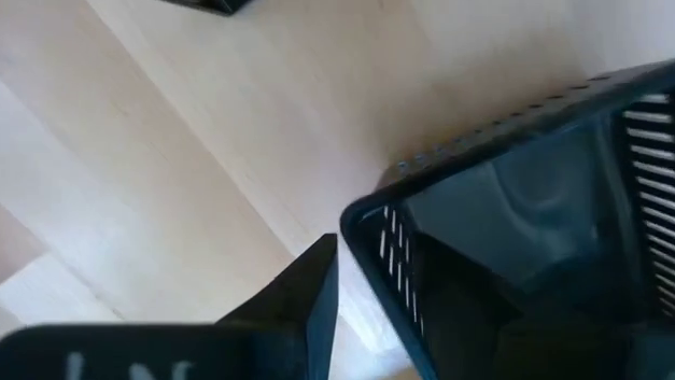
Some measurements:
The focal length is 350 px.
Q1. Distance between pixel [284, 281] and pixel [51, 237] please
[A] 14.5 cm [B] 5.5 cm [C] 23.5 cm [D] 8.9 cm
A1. [A]

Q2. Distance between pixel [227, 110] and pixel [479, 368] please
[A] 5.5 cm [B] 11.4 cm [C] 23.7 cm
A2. [B]

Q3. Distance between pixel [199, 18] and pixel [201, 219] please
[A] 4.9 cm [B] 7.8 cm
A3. [B]

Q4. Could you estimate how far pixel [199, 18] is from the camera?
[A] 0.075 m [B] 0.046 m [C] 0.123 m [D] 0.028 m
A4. [C]

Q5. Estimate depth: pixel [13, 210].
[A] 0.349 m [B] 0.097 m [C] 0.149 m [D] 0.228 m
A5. [C]

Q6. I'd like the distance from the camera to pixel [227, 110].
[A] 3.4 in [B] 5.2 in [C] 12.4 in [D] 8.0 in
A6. [B]

